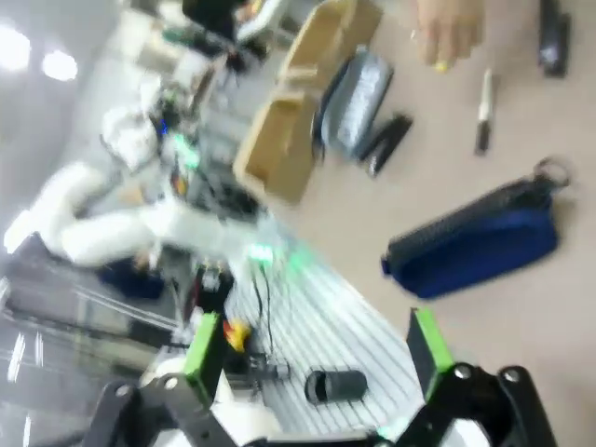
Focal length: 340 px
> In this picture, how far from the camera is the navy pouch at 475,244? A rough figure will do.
0.3 metres
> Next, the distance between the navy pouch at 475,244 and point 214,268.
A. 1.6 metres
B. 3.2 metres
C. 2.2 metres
C. 2.2 metres
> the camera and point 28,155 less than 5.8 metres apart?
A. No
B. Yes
B. Yes
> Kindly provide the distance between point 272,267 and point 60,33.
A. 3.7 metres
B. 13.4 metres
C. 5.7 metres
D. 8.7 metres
A. 3.7 metres
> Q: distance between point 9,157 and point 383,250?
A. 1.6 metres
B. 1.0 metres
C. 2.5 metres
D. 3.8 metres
D. 3.8 metres
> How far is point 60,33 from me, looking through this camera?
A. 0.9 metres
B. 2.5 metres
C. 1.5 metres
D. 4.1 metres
B. 2.5 metres
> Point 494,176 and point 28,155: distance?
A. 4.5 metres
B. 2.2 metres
A. 4.5 metres
